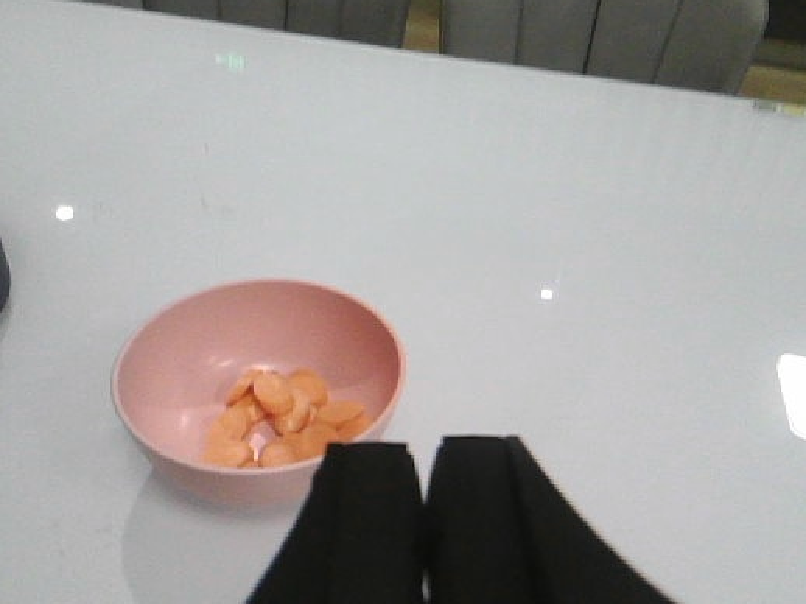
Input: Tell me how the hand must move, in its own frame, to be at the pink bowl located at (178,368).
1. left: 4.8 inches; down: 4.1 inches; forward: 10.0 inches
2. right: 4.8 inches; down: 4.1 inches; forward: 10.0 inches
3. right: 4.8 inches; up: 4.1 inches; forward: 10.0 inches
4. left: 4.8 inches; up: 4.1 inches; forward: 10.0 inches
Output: 1
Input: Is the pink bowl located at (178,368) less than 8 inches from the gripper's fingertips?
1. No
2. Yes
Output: 1
